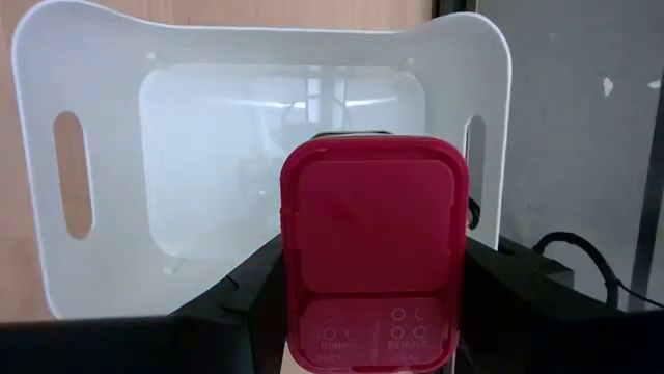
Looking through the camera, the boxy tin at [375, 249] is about 3.3 in away.
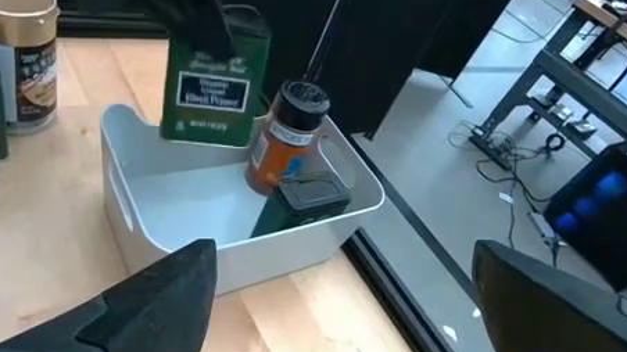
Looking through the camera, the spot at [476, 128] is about 102.1 in away.
